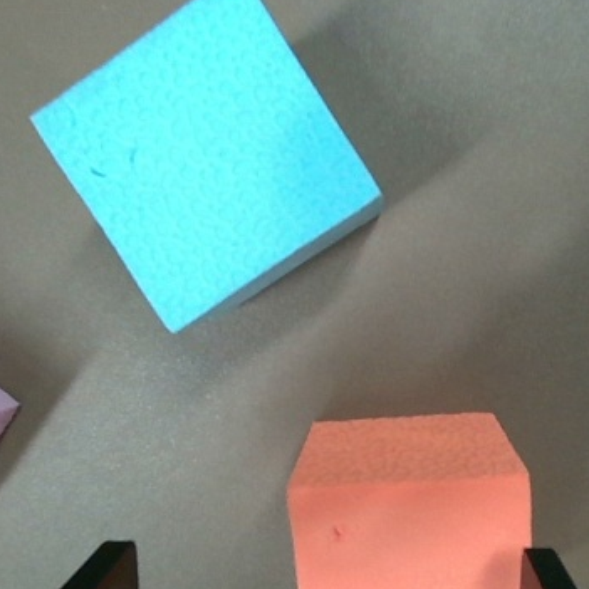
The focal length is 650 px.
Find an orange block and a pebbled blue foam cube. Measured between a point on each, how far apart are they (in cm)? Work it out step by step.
Orange block: at (408, 507), depth: about 15.5 cm
Pebbled blue foam cube: at (203, 150), depth: about 14.6 cm
Difference across the image: about 9.5 cm
Depth difference = 15.5 - 14.6 = 0.9 cm
Distance = sqrt(difference across the image^2 + depth difference^2) = sqrt(9.5^2 + 0.9^2) = 9.5 cm
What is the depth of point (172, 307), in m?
0.151
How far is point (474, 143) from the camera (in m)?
0.204
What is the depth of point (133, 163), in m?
0.147
